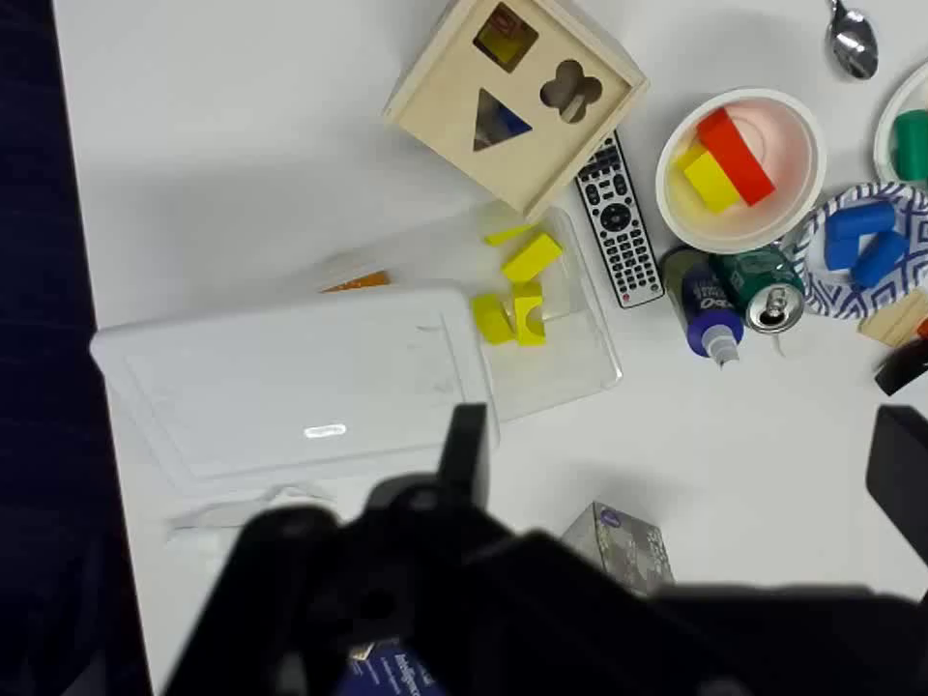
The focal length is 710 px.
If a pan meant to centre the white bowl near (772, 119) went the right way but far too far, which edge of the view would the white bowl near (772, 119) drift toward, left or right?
Left
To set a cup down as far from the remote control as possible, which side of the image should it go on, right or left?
Left
